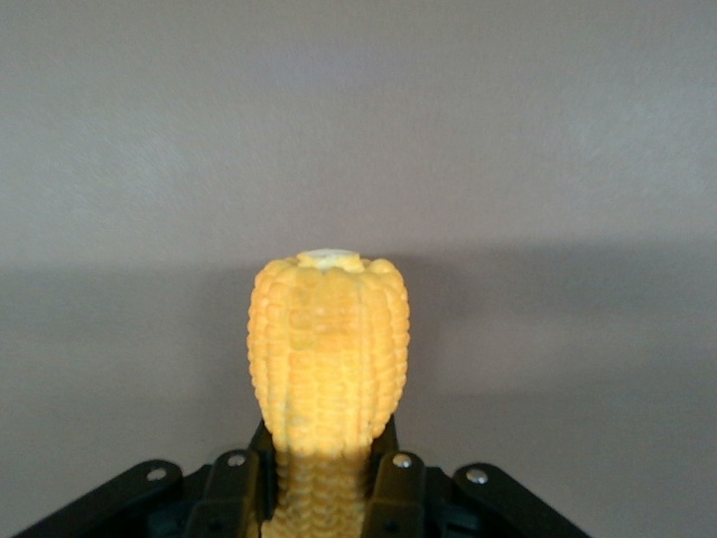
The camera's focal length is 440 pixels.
Q1. How far away from the viewer does the cob at pixel (327, 348) sit?
[A] 7.1 in
[B] 15.8 in
[C] 10.6 in
[D] 4.7 in
A1. D

Q2. Using depth, how far is the cob at pixel (327, 348) from the point at (625, 18)?
[A] 3.0 in
[B] 6.5 in
A2. B

Q3. Tell me if the point at (539, 29) is nearer to the camera than 10 in.
[A] Yes
[B] No
A3. A

Q4. So is the point at (359, 233) further from the camera than 10 in, would you say?
[A] Yes
[B] No
A4. B

Q5. From this vantage point, how far off is the point at (304, 54)?
[A] 13.2 in
[B] 3.3 in
[C] 6.6 in
[D] 1.6 in
A5. C

Q6. Is distance camera to the point at (501, 107) smaller than 10 in?
[A] Yes
[B] No
A6. A

Q7. What's the range from the camera to the point at (473, 388)?
[A] 3.3 in
[B] 4.9 in
[C] 7.2 in
A7. C

